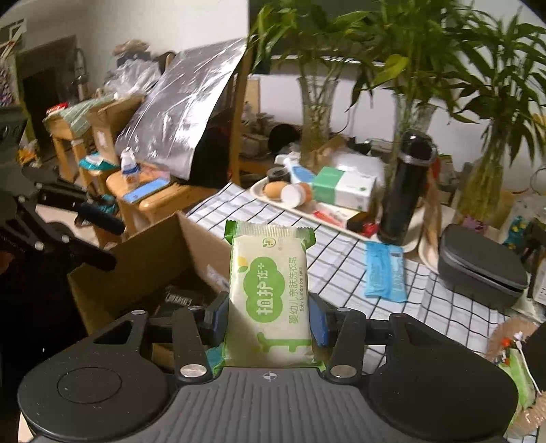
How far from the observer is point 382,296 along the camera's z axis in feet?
1.31

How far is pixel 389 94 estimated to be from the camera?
2.930 ft

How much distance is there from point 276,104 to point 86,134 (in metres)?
1.13

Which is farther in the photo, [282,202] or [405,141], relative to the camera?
[282,202]

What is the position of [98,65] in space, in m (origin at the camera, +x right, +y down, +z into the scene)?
(-2.041, -2.046, 1.999)

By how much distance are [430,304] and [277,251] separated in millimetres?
384

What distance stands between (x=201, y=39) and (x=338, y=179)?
139.1 centimetres

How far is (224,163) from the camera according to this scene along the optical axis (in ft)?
2.85

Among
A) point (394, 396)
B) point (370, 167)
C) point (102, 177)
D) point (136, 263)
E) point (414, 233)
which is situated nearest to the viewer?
point (394, 396)

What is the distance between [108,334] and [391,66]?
524 mm

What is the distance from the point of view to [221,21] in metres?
1.05

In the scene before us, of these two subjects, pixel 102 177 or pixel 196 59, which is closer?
pixel 196 59

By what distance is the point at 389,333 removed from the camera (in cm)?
7.7

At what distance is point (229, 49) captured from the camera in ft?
2.31

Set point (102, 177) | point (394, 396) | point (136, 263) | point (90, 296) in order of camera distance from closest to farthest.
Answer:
point (394, 396) → point (90, 296) → point (136, 263) → point (102, 177)

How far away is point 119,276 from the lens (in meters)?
0.26

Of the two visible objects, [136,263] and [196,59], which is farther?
[196,59]

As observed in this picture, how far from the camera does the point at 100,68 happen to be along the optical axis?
2.00 metres

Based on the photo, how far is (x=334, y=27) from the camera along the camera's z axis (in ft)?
1.30

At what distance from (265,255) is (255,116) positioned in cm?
126.8

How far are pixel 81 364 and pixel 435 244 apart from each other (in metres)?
0.55

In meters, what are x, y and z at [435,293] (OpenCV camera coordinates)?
(0.304, 0.104, 0.392)

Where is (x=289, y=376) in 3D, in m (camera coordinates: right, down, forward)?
(0.005, 0.035, 0.057)
